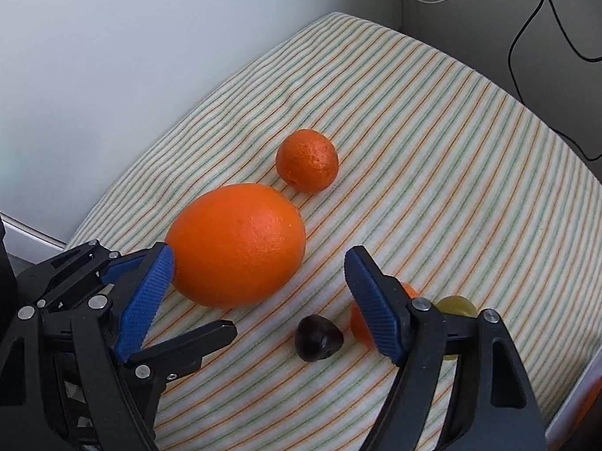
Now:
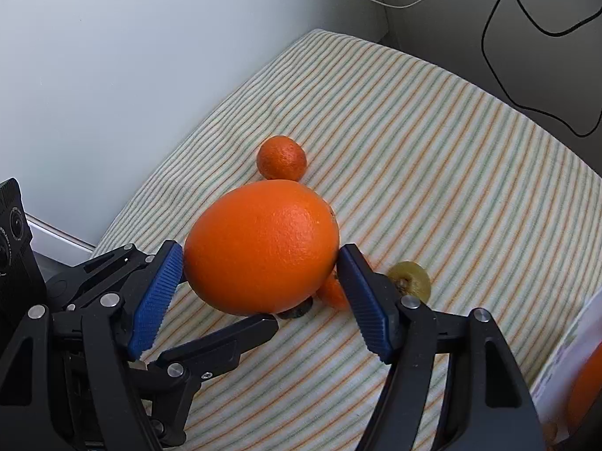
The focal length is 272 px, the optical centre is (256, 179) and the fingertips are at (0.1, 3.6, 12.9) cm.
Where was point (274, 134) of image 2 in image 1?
[292, 125]
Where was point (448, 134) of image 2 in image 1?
[492, 148]
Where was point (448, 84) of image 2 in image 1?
[489, 92]
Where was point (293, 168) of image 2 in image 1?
[326, 173]
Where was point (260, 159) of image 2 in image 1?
[283, 157]
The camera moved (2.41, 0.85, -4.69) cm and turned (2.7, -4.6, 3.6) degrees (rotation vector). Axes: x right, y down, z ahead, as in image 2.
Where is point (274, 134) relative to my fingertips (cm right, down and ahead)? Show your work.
Match in image 1: (292, 125)
Lens distortion: small
With the camera's turn undone = (292, 125) rotated by (-2.7, 4.6, -3.6) degrees = (311, 135)
Disparity in x = 311 - 274 = 37 px
Pixels from centre = 311 - 256 = 55 px
Depth = (focal length * move right - pixels from centre * move ahead) / disparity = (272 * 2.41 - 55 * (-4.69)) / 37 = (655.52 - (-257.95)) / 37 = 913.47 / 37 = 24.7 cm
Right of the camera = (x - centre x) * depth / focal length = (274 - 256) * 24.7 / 272 = 1.6 cm
Down from the camera = (y - centre y) * depth / focal length = (134 - 179) * 24.7 / 272 = -4.1 cm
From the fingertips = (right, down, depth) - fingertips = (1.6, -4.1, 24.7) - (0.1, 3.6, 12.9) = (1.5, -7.7, 11.8) cm
Would the fingertips close on that exact spot? no
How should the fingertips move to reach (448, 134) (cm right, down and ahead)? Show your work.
Match in image 1: (492, 148)
Lens distortion: too large to triangulate
Estimated depth ~ 16.5 cm
Right of the camera ~ 14.5 cm
Down from the camera ~ -3.4 cm
From the fingertips = (right, down, depth) - fingertips = (14.5, -3.4, 16.5) - (0.1, 3.6, 12.9) = (14.4, -7.0, 3.6) cm
Would the fingertips close on that exact spot? no
